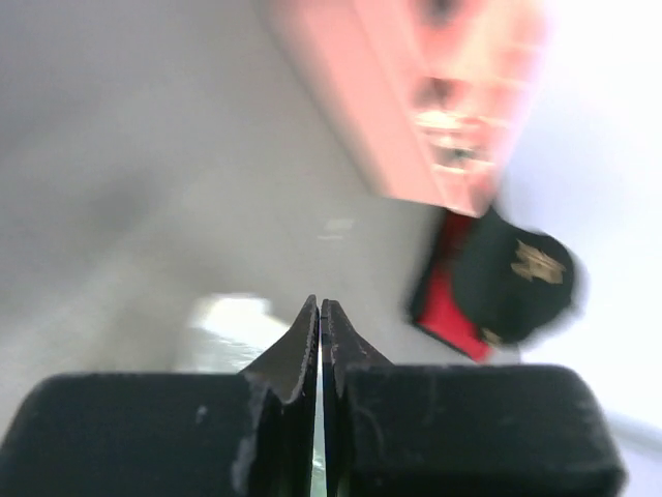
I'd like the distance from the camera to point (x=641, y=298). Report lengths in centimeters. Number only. 68.0
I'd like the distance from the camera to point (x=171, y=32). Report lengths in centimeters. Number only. 21.4
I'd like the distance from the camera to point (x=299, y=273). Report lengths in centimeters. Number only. 32.0
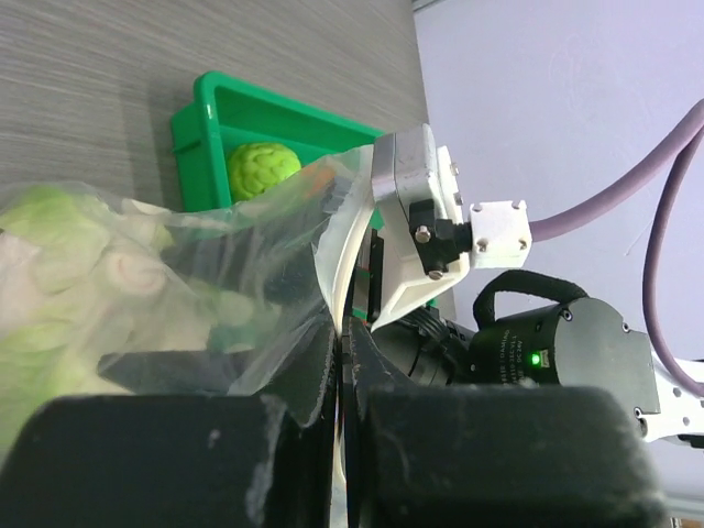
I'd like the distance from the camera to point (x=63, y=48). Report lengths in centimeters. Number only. 29.2
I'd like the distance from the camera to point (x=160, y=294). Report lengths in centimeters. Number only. 24.9
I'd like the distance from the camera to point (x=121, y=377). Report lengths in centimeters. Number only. 22.1
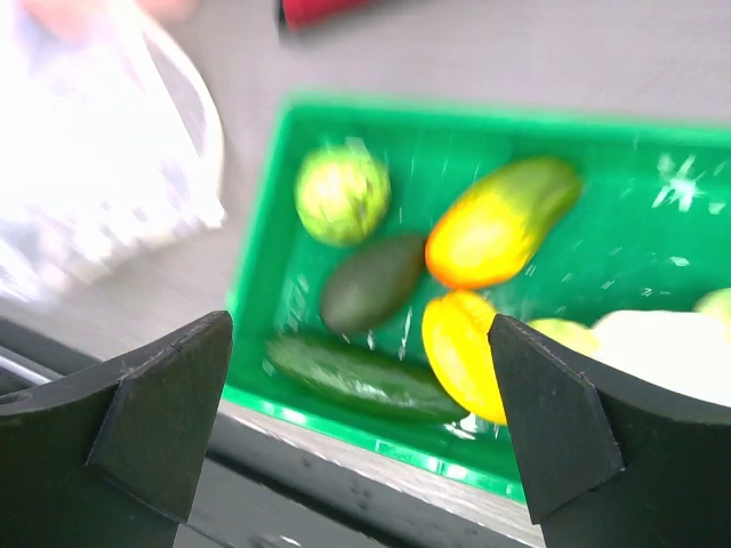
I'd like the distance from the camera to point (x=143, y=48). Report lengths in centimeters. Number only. 55.1
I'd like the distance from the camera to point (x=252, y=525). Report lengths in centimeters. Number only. 38.5
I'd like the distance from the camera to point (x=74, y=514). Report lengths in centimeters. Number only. 7.3
